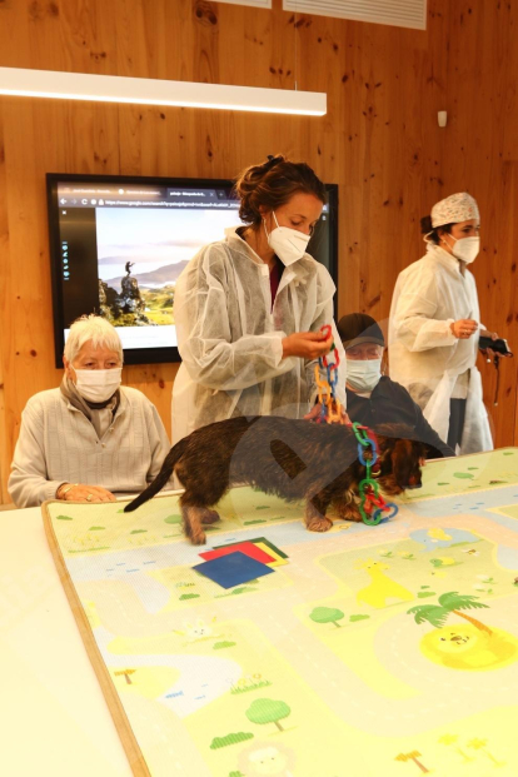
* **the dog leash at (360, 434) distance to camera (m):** 2.7
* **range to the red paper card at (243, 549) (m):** 2.5
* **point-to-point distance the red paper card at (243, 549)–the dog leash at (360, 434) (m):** 0.5
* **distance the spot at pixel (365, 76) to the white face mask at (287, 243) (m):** 1.3
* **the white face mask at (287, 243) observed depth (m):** 3.0
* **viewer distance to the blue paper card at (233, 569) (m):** 2.4
